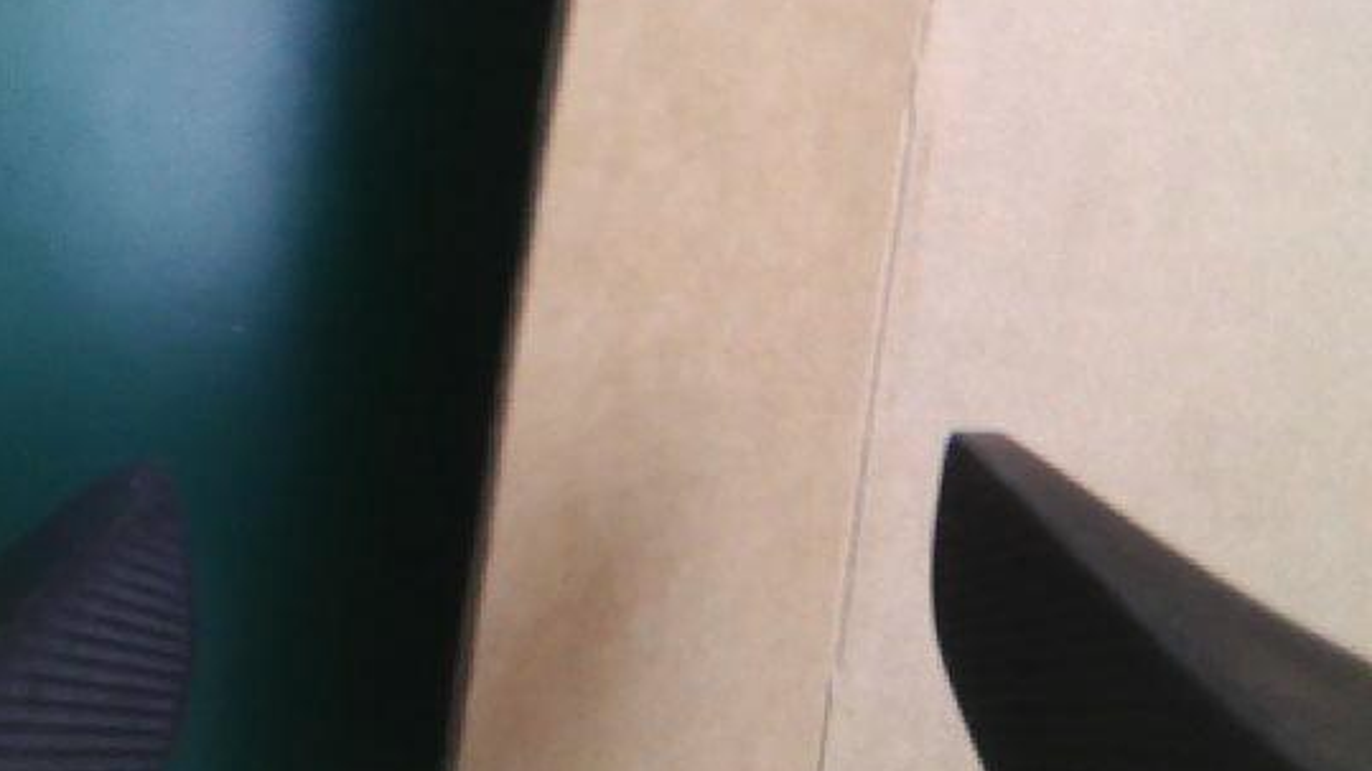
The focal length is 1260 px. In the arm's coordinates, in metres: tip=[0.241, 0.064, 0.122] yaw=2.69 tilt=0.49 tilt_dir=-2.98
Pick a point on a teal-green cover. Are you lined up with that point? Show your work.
Teal-green cover: pixel (52, 120)
Going straight down, the gripper lands at: (547, 527)
Error right in the image: about -0.041 m
Error up in the image: about 0.040 m
Image right, in the arm's axes = (cos(yaw), sin(yaw)) = (cos(2.69), sin(2.69)) = (-0.900, 0.436)
Image up, in the arm's axes = (-sin(yaw), cos(yaw)) = (-0.436, -0.900)
Move = error right * image right + error up * image up = -0.041 * (-0.900, 0.436) + 0.040 * (-0.436, -0.900) = (0.019, -0.054) m
Goal = tip + move = (0.241, 0.064) + (0.019, -0.054) = (0.260, 0.010) m
Length of the move = sqrt(0.019^2 + (-0.054)^2) = 0.057 m
Lined up (within 0.02 m)? 0.057 >= 0.02, so no
